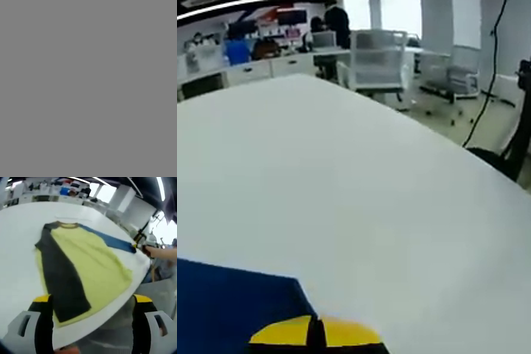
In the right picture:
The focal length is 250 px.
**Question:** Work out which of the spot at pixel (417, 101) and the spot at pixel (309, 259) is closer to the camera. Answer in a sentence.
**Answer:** Looking at the spot at pixel (417, 101) and the spot at pixel (309, 259), the camera sits closer to the spot at pixel (309, 259).

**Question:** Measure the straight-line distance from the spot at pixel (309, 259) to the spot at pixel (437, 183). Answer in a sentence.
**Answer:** Measured point to point, the spot at pixel (309, 259) and the spot at pixel (437, 183) are 15.7 centimeters apart.

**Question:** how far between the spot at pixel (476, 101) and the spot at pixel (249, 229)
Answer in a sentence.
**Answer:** In the real scene, the spot at pixel (476, 101) and the spot at pixel (249, 229) are separated by 406.9 centimeters, point to point.

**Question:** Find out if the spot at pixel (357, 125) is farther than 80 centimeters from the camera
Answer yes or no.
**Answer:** no

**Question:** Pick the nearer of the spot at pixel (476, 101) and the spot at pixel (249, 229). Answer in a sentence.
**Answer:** Comparing the spot at pixel (476, 101) and the spot at pixel (249, 229), the smaller distance from the camera belongs to the spot at pixel (249, 229).

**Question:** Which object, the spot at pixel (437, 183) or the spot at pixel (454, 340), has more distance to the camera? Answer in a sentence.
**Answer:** Of the spot at pixel (437, 183) and the spot at pixel (454, 340), the one farther from the camera is the spot at pixel (437, 183).

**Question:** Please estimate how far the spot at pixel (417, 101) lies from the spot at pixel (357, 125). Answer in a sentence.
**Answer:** In the real scene, the spot at pixel (417, 101) and the spot at pixel (357, 125) are separated by 310.2 centimeters, point to point.

